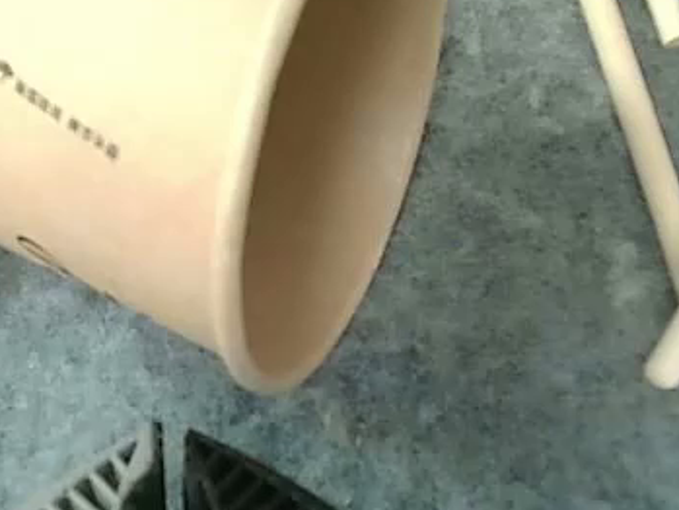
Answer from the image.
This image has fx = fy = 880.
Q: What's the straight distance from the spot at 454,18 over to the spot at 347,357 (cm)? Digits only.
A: 7.0
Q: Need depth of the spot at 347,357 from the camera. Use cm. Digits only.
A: 15.5
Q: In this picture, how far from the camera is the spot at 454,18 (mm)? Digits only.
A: 176
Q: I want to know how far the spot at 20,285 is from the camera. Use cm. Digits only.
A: 16.1
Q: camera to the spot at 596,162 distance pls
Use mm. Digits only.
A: 165
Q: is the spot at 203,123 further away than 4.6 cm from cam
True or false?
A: true
